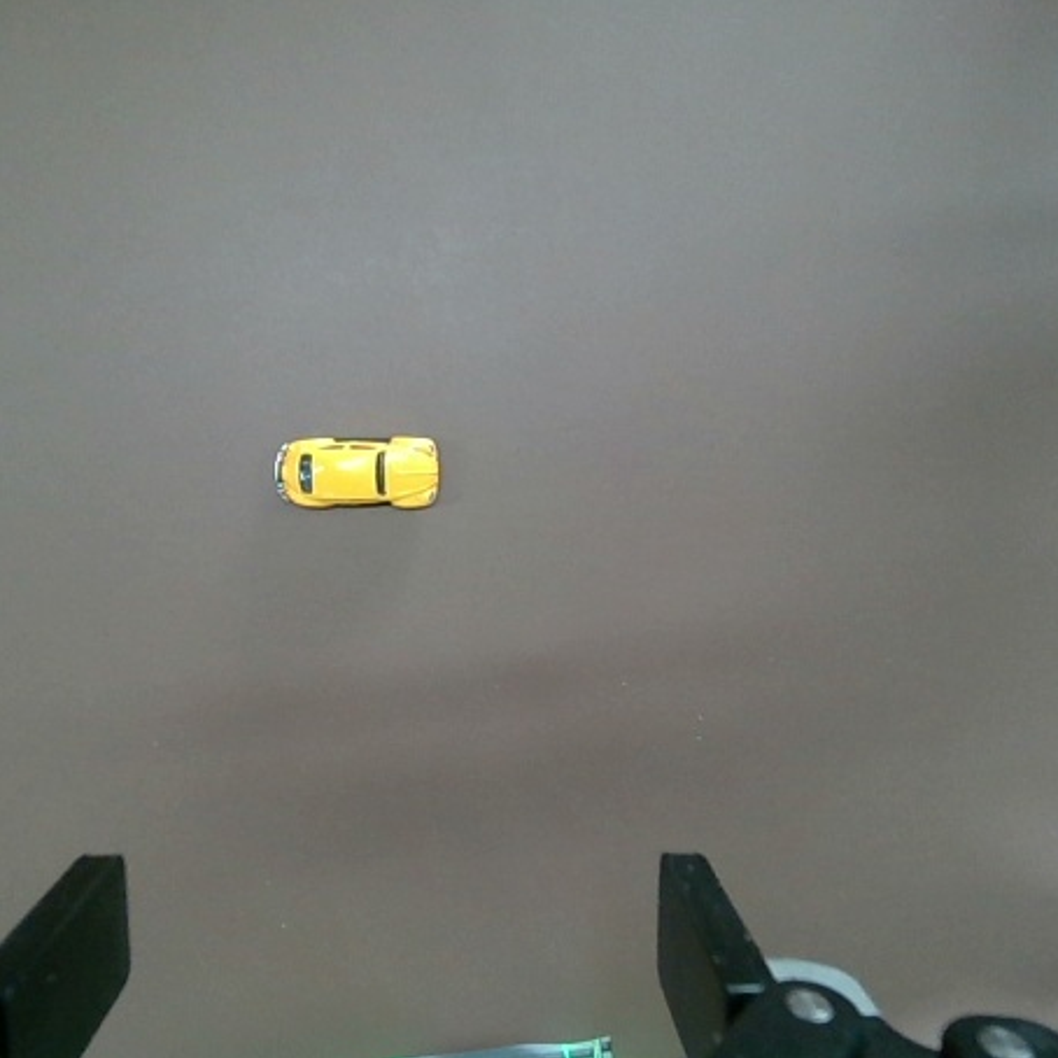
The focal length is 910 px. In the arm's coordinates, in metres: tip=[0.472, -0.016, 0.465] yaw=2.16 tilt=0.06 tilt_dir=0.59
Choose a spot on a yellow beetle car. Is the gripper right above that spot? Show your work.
Yellow beetle car: at (329, 471)
Spot straight below the gripper: (437, 515)
Offset right in the picture ~ -0.070 m
Offset up in the picture ~ 0.036 m
Picture right, in the arm's axes = (cos(yaw), sin(yaw)) = (cos(2.16), sin(2.16)) = (-0.556, 0.831)
Picture up, in the arm's axes = (-sin(yaw), cos(yaw)) = (-0.831, -0.556)
Move = offset right * picture right + offset up * picture up = -0.070 * (-0.556, 0.831) + 0.036 * (-0.831, -0.556) = (0.009, -0.078) m
Goal = tip + move = (0.472, -0.016) + (0.009, -0.078) = (0.481, -0.094) m
Length of the move = sqrt(0.009**2 + (-0.078)**2) = 0.079 m
Lined up (within 0.02 m)? 0.079 >= 0.02, so no
